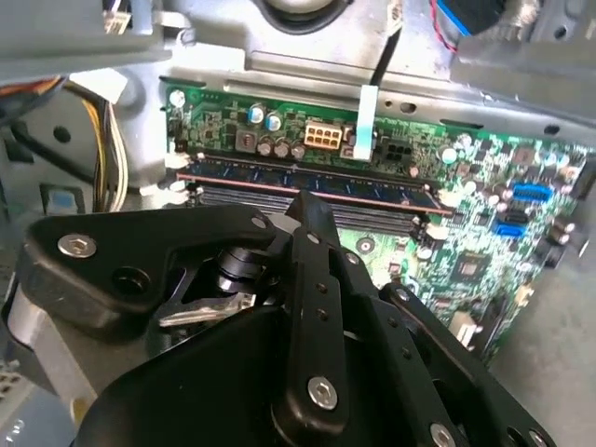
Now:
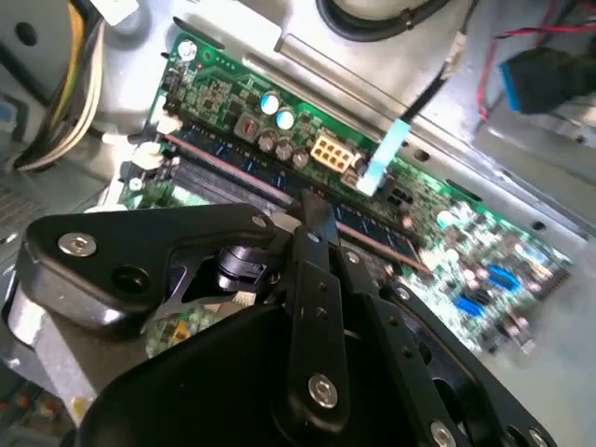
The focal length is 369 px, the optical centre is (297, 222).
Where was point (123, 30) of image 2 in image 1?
[127, 102]
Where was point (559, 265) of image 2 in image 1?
[585, 160]
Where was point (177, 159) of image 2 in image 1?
[200, 188]
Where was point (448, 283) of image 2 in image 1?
[480, 214]
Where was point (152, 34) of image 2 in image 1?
[148, 97]
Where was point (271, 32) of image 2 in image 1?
[237, 55]
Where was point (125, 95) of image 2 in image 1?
[145, 152]
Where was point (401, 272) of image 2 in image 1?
[429, 219]
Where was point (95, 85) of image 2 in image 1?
[121, 153]
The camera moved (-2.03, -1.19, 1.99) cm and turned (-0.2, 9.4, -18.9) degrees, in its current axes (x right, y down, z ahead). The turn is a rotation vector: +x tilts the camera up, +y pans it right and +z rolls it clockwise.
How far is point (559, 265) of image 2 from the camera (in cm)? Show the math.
Same point in image 1: (585, 160)
Lens distortion: small
Without the rotation = (585, 160) rotated by (0.2, -9.4, 18.9) degrees = (503, 243)
Disparity in x = 503 - 559 = -56 px
Pixels from centre = 503 - 297 = 206 px
Depth = (focal length · move right - pixels from centre · move ahead) / disparity = (369 · (-2.03) - 206 · 1.99) / (-56) = (-749.07 - 409.94) / (-56) = -1159.01 / (-56) = 20.7 cm
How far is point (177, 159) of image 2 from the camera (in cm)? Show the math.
Same point in image 1: (200, 188)
Lens distortion: small
Without the rotation = (200, 188) rotated by (0.2, -9.4, 18.9) degrees = (151, 143)
Disparity in x = 151 - 177 = -26 px
Pixels from centre = 151 - 297 = -146 px
Depth = (focal length · move right - pixels from centre · move ahead) / disparity = (369 · (-2.03) - (-146) · 1.99) / (-26) = (-749.07 - (-290.54)) / (-26) = -458.53 / (-26) = 17.6 cm
